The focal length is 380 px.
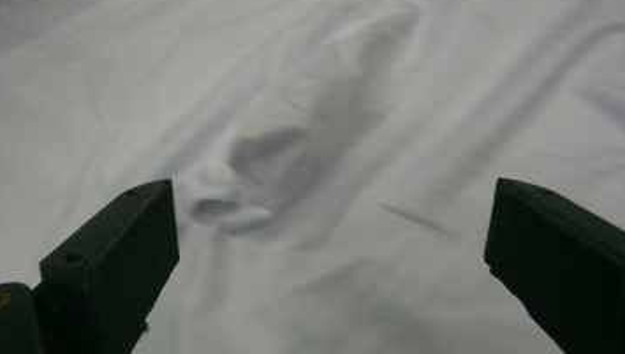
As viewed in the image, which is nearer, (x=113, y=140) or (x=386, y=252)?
(x=386, y=252)

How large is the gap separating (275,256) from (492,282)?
3.43 inches

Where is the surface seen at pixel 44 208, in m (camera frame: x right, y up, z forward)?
(-0.130, -0.015, 0.180)

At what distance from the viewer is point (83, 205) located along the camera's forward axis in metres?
0.180

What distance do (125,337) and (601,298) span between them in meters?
0.084

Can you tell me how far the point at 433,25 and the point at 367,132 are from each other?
0.101m

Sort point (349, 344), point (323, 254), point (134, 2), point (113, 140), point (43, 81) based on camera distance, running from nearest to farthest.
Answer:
point (349, 344) → point (323, 254) → point (113, 140) → point (43, 81) → point (134, 2)

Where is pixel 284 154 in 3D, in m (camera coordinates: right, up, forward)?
(-0.014, 0.012, 0.193)

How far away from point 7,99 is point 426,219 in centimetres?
25.0

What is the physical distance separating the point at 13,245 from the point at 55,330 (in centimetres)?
14.4

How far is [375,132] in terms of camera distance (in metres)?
0.198

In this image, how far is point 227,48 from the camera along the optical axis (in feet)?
0.791

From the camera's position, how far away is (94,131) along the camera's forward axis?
0.207 metres

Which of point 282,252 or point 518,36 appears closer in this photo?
point 282,252

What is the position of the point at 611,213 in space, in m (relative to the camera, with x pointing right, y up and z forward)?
(0.128, -0.016, 0.168)

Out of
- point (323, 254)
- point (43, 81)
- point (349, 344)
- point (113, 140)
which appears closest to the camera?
point (349, 344)

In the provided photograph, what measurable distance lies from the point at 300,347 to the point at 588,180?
14.9 cm

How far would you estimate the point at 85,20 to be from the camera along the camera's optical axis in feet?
0.874

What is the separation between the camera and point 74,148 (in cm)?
20.0

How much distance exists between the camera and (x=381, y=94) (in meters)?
0.213

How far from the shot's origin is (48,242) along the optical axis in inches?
6.70

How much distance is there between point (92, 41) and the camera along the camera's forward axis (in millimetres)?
252

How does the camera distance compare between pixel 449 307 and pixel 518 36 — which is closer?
pixel 449 307
